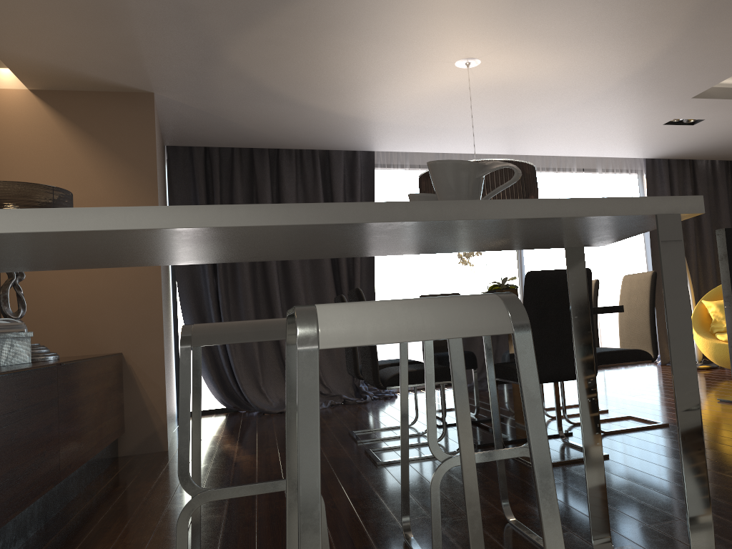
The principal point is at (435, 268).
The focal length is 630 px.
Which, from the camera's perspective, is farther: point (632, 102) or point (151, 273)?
point (632, 102)

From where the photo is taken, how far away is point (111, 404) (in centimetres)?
386

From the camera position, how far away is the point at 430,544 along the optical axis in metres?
2.14

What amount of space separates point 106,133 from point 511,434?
3400 mm

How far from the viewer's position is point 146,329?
430cm

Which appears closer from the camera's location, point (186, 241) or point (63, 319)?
point (186, 241)

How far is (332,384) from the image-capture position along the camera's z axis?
6.28 m

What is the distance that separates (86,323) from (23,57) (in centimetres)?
170

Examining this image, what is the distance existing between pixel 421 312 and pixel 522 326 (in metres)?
0.16

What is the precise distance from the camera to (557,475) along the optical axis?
2.91 meters

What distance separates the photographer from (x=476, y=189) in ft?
4.66

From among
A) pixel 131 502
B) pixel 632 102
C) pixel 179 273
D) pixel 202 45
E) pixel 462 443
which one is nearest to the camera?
pixel 462 443

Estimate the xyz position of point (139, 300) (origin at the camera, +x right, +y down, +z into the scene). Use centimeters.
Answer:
(-203, 22, 431)

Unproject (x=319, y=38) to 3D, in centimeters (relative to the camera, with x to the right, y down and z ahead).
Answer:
(-70, -139, 381)

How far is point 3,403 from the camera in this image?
7.39 ft

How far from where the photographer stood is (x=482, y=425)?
4354 mm

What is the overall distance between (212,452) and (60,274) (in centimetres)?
157

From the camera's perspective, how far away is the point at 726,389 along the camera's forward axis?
17.1 ft

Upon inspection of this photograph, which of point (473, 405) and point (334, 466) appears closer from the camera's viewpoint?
point (334, 466)

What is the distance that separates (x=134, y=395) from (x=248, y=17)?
258 centimetres

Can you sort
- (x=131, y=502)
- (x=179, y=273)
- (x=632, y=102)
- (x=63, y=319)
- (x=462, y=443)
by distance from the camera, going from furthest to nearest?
(x=179, y=273)
(x=632, y=102)
(x=63, y=319)
(x=131, y=502)
(x=462, y=443)

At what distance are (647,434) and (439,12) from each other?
271 centimetres

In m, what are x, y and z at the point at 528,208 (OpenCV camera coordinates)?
(0.19, -0.12, 1.31)
